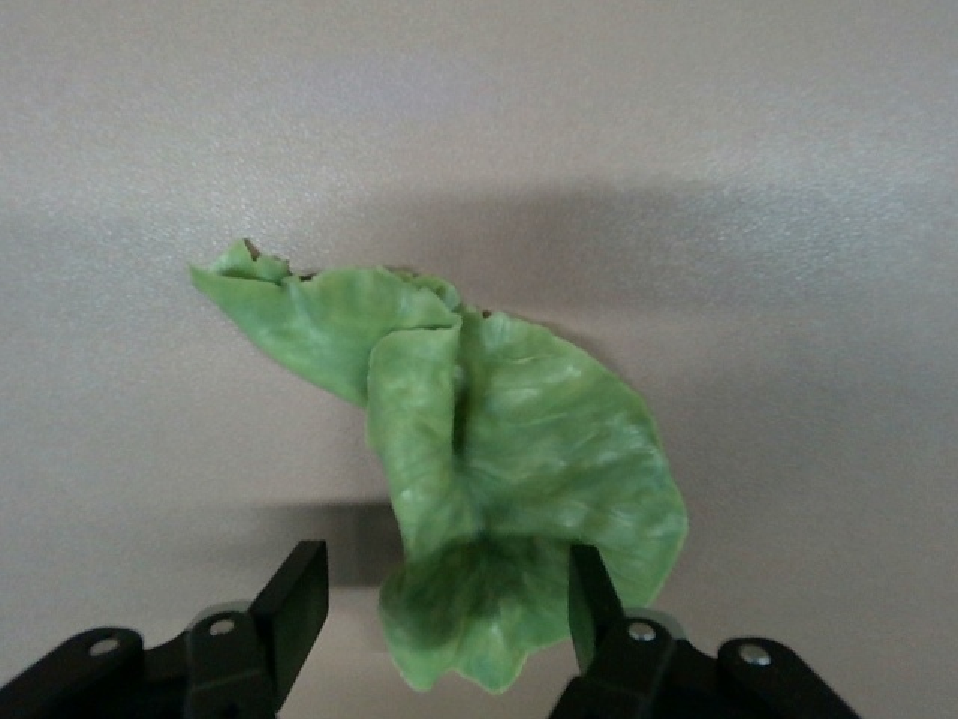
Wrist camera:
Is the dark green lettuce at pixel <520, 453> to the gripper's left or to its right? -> right
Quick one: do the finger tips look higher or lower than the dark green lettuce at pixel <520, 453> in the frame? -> lower
